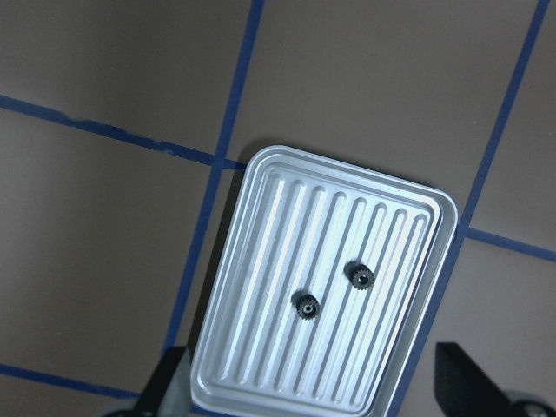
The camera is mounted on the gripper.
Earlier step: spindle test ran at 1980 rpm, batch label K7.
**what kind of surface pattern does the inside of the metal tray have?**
Parallel raised ribs

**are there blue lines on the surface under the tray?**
Yes, dark blue lines cross the surface under the tray.

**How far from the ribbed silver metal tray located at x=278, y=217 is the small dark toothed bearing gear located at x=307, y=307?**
The small dark toothed bearing gear located at x=307, y=307 and the ribbed silver metal tray located at x=278, y=217 sit about 90 millimeters from each other.

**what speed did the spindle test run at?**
1980 rpm

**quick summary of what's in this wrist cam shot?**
A ribbed silver tray holding two small dark gear-like parts sits on a grey-brown surface with a grid of blue lines, with dark gripper fingers at the bottom edge.

